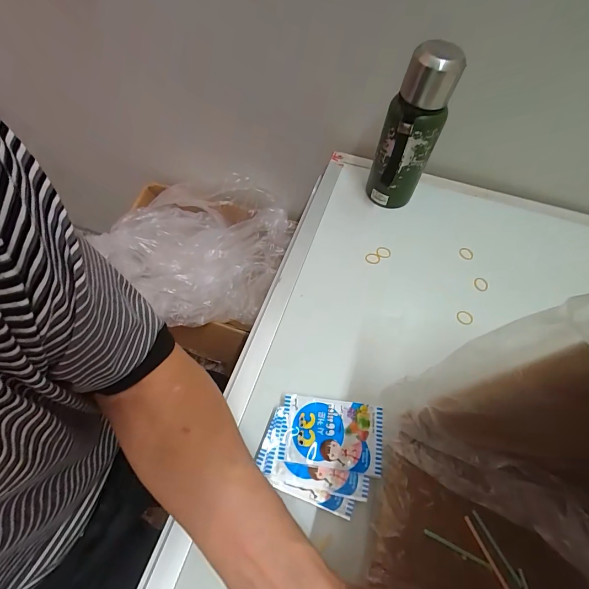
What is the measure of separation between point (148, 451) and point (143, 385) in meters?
0.05

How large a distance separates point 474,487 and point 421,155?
1.294 ft

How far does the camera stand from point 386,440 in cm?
33.8

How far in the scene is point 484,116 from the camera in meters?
0.44

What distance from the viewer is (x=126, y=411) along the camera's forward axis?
275mm

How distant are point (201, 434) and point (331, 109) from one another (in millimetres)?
376

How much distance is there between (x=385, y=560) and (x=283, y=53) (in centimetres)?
45.4

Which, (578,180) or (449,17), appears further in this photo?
(578,180)

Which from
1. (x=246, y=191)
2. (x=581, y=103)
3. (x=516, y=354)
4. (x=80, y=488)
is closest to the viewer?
(x=516, y=354)

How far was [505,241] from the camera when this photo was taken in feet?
1.81

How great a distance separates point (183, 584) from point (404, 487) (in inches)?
8.68

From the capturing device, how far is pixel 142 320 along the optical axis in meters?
0.29

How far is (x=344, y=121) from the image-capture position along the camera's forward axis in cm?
45.4

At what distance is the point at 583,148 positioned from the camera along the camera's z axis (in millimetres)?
490

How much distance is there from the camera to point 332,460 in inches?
13.44

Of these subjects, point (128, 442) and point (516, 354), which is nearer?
point (516, 354)

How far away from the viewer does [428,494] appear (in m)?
0.33

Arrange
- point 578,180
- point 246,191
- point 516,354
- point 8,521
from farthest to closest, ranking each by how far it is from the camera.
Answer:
point 246,191
point 578,180
point 8,521
point 516,354

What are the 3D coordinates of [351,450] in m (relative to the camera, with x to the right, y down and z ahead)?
(0.057, 0.158, 0.341)

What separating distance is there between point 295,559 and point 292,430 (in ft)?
0.45

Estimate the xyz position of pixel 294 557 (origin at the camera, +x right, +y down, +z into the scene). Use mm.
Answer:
(0, 174, 222)

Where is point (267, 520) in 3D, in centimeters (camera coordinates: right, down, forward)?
(-1.9, 15.9, 23.7)

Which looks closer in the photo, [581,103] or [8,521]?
[8,521]
